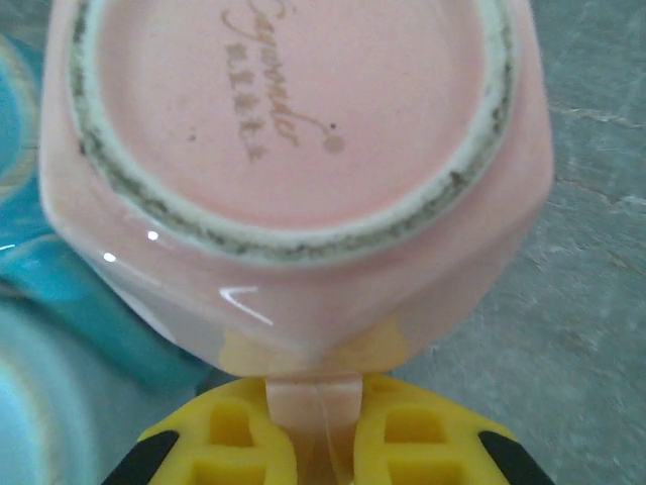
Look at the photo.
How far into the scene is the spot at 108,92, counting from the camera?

Maybe 5.3 cm.

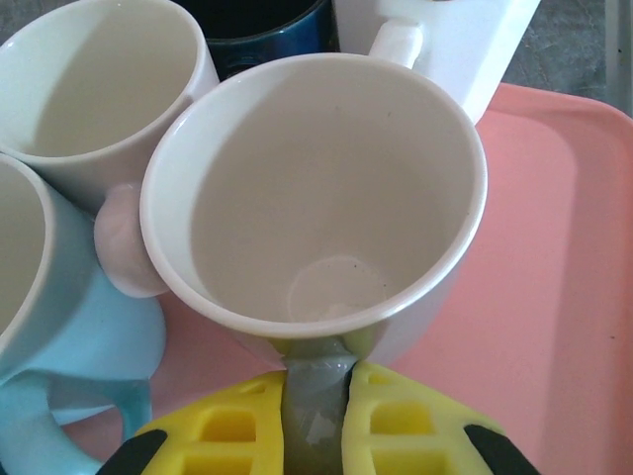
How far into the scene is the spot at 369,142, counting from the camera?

Maybe 11.7 cm.

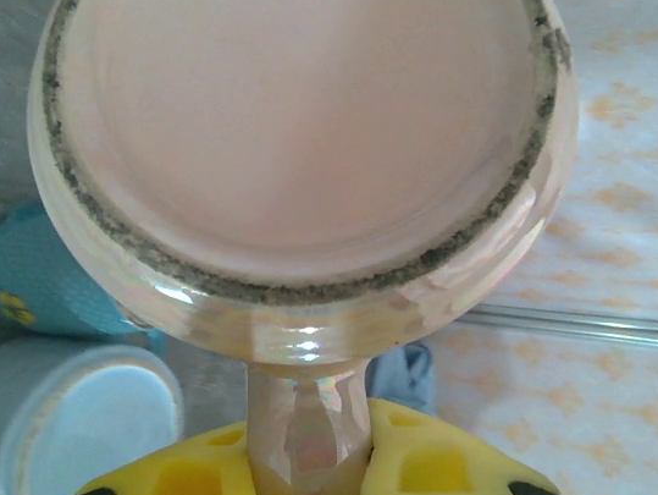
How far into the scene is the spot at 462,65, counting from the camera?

Maybe 7.2 cm.

